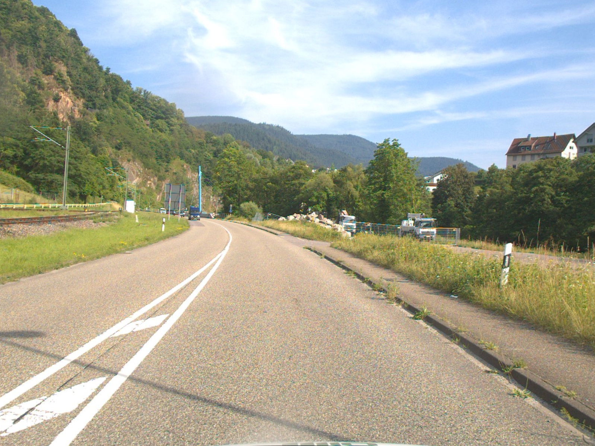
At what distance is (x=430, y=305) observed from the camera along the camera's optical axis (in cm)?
1015

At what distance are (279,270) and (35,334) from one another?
10.9 metres

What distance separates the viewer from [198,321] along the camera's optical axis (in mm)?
9201

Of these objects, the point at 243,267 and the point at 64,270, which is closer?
the point at 64,270

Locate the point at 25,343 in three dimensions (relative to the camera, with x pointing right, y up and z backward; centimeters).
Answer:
(-341, -144, -753)

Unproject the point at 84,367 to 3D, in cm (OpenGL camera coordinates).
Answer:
(-223, -144, -628)

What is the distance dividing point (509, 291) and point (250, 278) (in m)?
7.65

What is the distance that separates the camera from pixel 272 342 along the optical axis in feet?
25.4

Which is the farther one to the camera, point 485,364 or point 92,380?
point 485,364

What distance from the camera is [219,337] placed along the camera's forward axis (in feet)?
25.9

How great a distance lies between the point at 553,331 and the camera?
26.9 ft

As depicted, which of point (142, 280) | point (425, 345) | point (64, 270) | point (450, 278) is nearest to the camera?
point (425, 345)

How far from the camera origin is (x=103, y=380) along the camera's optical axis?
228 inches

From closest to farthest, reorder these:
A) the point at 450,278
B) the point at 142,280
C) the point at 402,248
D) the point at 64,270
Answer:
the point at 450,278 → the point at 142,280 → the point at 64,270 → the point at 402,248

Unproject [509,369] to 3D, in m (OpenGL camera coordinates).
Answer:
(2.20, -1.46, -6.25)

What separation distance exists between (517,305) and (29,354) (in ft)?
23.3

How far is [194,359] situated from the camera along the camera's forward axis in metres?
6.74

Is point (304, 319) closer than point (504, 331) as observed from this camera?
No

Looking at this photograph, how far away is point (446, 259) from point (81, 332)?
33.4ft

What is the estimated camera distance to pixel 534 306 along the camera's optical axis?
914 cm

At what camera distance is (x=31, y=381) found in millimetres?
5698

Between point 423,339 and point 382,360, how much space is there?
137cm

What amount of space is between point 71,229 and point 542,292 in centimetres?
2741
